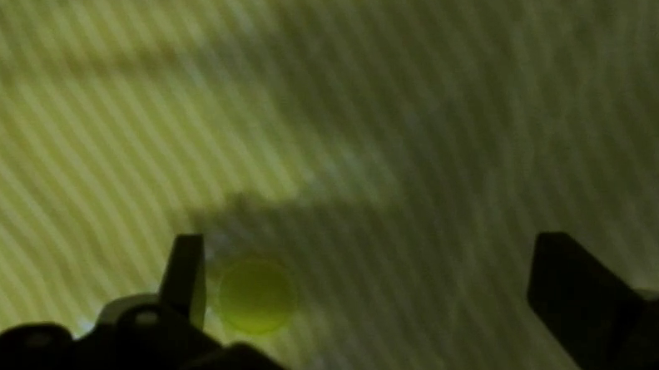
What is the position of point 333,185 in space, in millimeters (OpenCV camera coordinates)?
(1, 0, 219)

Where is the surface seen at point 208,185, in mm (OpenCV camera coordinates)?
(-44, 0, 220)

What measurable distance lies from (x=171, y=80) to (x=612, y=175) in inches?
6.07

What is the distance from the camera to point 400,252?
0.733ft

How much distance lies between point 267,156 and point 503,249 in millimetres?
89

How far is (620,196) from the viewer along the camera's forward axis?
0.714 ft

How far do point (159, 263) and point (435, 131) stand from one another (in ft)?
0.366

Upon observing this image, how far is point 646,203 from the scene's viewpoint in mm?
218

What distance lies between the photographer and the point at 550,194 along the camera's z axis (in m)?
0.218

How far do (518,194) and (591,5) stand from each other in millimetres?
65

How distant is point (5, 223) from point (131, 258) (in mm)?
52

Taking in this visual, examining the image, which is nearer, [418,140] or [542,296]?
[542,296]

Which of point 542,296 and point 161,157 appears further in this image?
point 161,157

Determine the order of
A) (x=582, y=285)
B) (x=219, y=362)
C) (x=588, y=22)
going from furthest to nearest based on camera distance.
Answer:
(x=588, y=22)
(x=582, y=285)
(x=219, y=362)

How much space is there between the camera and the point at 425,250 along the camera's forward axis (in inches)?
8.78

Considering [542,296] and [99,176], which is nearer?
[542,296]

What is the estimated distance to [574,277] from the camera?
0.146 meters

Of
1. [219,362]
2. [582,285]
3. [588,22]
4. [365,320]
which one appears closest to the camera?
[219,362]

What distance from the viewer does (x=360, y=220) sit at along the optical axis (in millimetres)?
222

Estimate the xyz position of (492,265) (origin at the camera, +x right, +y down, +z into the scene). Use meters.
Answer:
(0.056, 0.028, 0.223)

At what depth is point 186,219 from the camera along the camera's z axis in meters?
0.222

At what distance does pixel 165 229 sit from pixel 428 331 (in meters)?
0.104

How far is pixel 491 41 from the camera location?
209 mm
